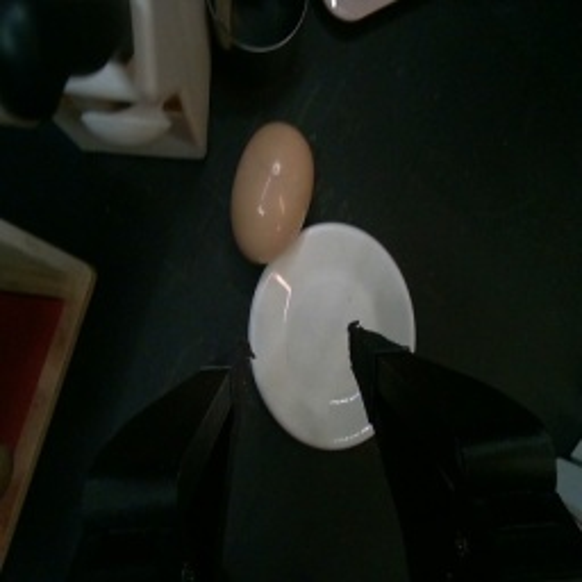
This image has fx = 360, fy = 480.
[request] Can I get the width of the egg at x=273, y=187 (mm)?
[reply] 43 mm
